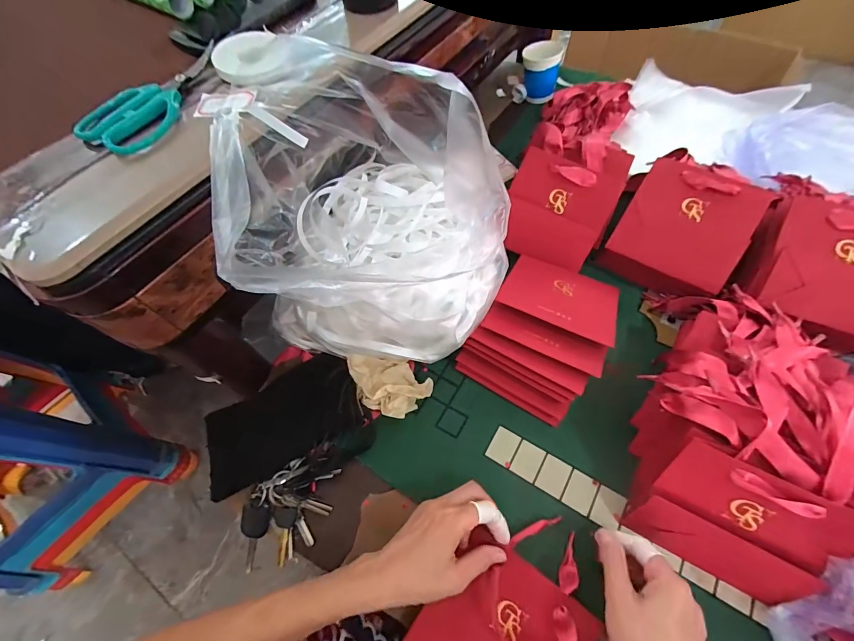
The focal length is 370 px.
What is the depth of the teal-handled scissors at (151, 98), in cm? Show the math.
Edge pixels: (72, 134), (214, 43)
Real span parallel to the image plane ~ 15.7 cm
Apparent span = sqrt((214 - 72)**2 + (134 - 43)**2) = 169 px
Depth = focal length * real span / apparent span = 370 * 15.7 / 169 = 34.4 cm
